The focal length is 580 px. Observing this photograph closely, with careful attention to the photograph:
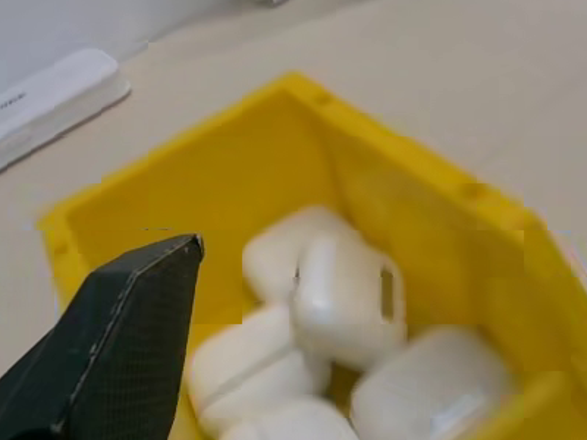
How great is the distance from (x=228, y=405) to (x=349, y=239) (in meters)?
0.071

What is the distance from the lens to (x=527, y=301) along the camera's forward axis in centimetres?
14.3

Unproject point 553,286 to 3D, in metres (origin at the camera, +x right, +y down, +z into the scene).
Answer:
(0.061, 0.016, 0.131)

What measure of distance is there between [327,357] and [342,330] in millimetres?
13

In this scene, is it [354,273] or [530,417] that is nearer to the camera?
[530,417]

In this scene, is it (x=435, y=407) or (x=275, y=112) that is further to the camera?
(x=275, y=112)

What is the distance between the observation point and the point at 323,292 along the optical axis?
18.8cm

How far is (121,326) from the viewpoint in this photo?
2.68 inches

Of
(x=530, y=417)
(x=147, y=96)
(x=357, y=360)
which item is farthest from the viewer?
(x=147, y=96)

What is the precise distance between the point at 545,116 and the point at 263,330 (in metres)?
0.186

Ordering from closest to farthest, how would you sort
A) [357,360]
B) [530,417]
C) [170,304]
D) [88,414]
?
[88,414] < [170,304] < [530,417] < [357,360]

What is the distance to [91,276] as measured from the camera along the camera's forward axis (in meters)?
0.076

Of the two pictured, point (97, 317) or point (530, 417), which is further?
point (530, 417)

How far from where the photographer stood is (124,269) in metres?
0.078

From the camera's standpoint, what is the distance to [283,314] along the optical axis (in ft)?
0.668

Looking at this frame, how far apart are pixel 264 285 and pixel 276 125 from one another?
0.064 m

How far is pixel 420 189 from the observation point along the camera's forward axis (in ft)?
0.562

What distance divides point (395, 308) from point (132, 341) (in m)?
0.138

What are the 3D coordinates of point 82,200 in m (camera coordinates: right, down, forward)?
(-0.078, -0.008, 0.221)

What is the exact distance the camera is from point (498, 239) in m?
0.143

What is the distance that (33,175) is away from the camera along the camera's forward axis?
1.488ft

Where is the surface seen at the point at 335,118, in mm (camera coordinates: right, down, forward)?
(15, -37, 207)

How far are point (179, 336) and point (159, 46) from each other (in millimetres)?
536
